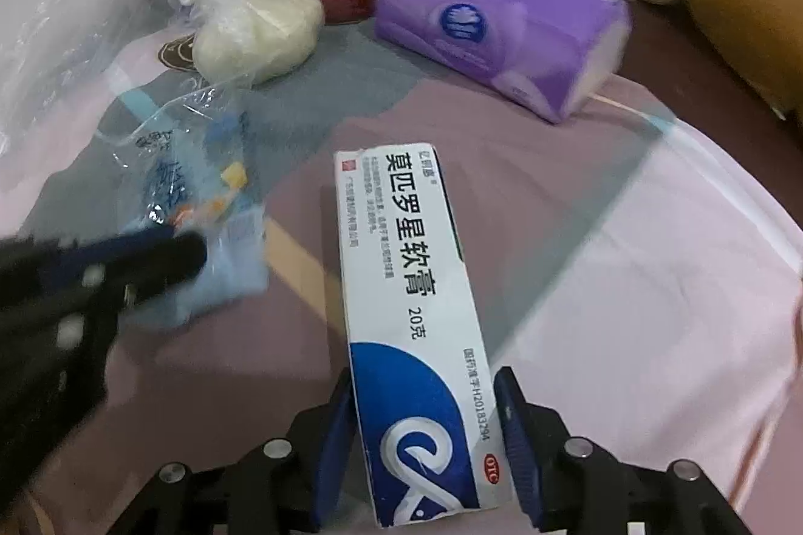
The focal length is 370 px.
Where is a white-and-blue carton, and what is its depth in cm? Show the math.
Location: (421, 371)
Endpoints: (348, 342), (477, 318)
Apparent size = sqrt((477 - 348)**2 + (342 - 318)**2) = 131 px
Actual size ~ 3.9 cm
Distance from the camera = focal length * actual size / apparent size = 370 * 3.9 / 131 = 11.0 cm
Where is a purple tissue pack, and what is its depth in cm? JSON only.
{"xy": [539, 37], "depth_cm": 14.2}
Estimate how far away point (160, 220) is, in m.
0.142
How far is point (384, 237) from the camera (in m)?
0.120
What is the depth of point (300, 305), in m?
0.136
